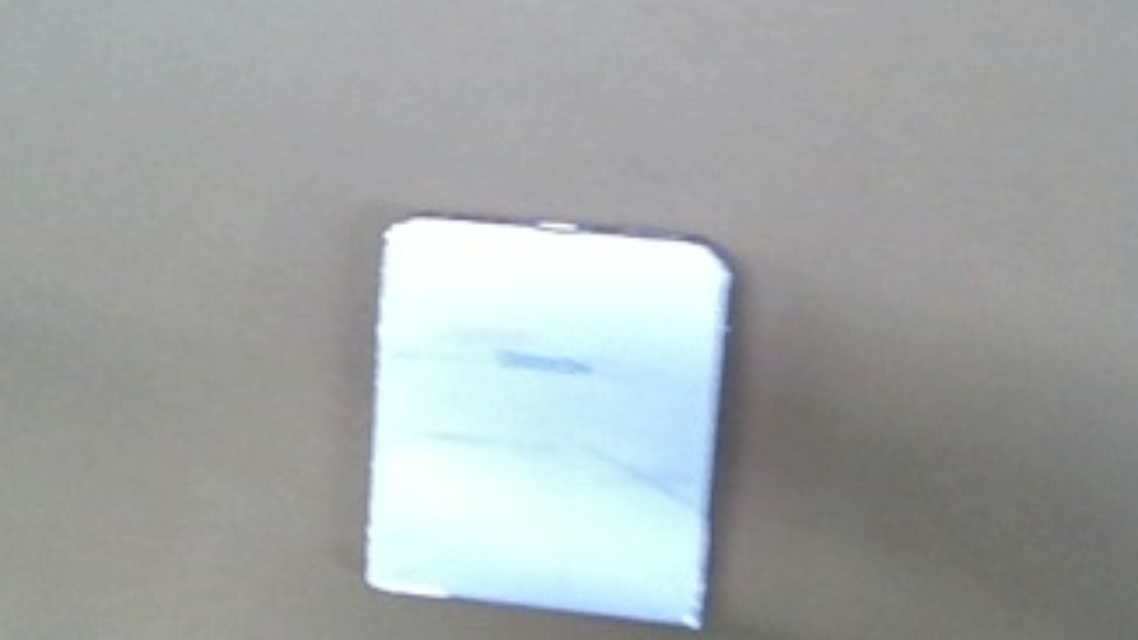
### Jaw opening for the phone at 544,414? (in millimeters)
I'd put it at 74 millimeters.

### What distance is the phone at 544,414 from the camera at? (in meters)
It's about 0.291 meters away.

